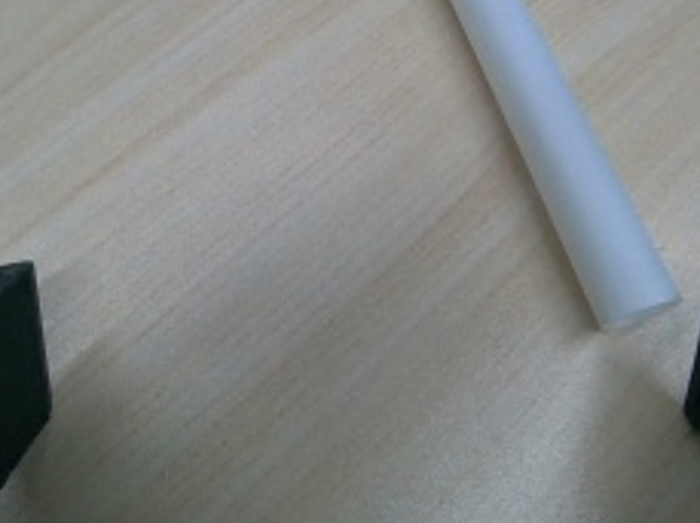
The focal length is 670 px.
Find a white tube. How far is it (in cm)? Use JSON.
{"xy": [625, 279], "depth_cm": 9.9}
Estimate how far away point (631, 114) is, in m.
0.125
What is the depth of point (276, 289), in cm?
10.9
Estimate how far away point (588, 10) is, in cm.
13.6
